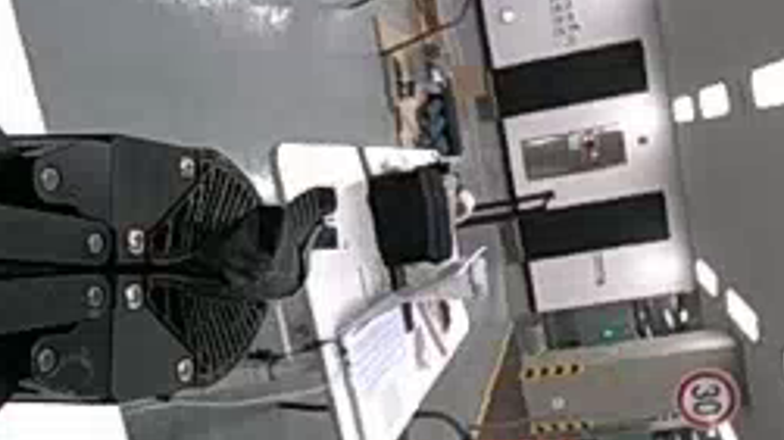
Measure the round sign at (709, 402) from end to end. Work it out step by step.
Actual span ≈ 45.0 cm
Edges: (709, 369), (709, 429)
Apparent span = 429 - 369 = 60 px
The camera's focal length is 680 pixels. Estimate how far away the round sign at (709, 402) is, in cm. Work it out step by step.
Distance from the camera = focal length · actual span / apparent span = 680 · 45.0 / 60 = 510.0 cm
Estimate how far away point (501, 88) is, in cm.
833.8
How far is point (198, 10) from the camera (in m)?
2.42
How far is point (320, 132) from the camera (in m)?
3.22
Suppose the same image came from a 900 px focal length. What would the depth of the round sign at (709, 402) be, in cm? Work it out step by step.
Distance from the camera = focal length · actual span / apparent span = 900 · 45.0 / 60 = 675.0 cm
